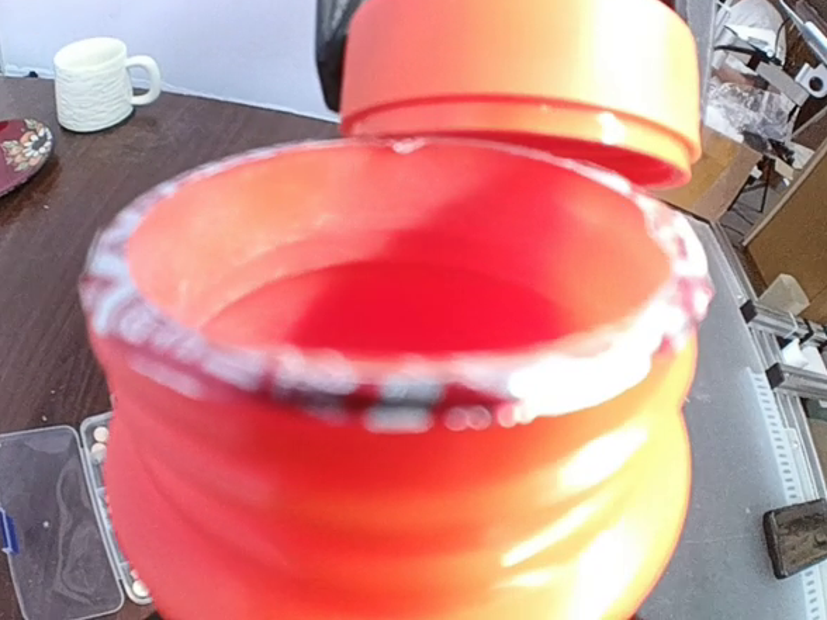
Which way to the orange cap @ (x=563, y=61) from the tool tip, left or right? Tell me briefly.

The orange cap lies to the gripper's right.

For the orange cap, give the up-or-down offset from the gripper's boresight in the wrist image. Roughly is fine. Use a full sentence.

To line the gripper up with the orange cap in its own frame, it must move 9 cm up.

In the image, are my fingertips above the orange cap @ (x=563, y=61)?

No.

